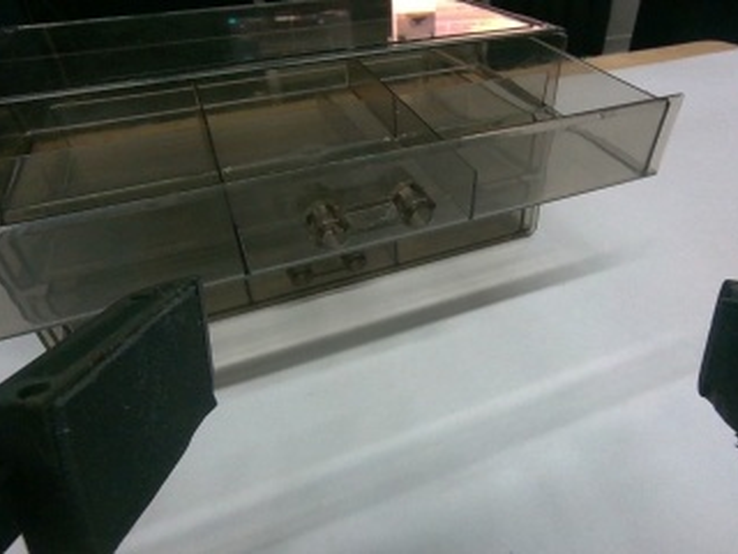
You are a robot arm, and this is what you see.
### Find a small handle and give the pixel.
(367, 215)

